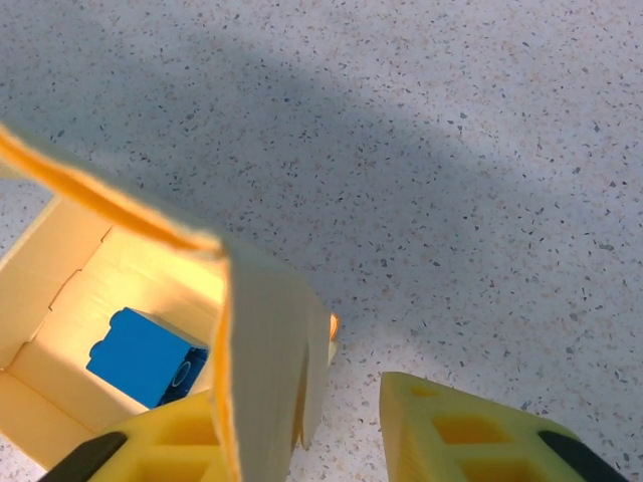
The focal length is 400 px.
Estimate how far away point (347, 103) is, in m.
0.25
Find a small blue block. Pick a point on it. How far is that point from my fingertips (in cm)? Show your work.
Where the fingertips would meet: pixel (328, 391), depth ≈ 9.3 cm
Small blue block: pixel (142, 358), depth ≈ 17.5 cm
Forward = object depth - fingertip depth = 17.5 - 9.3 = 8.2 cm
Right of the fingertips ≈ -8.3 cm
Down from the fingertips ≈ 1.7 cm
Distance = sqrt(forward^2 + right^2 + down^2) = sqrt(8.2^2 + (-8.3)^2 + 1.7^2) = 11.8 cm
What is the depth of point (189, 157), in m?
0.24
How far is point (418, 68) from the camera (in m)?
0.25
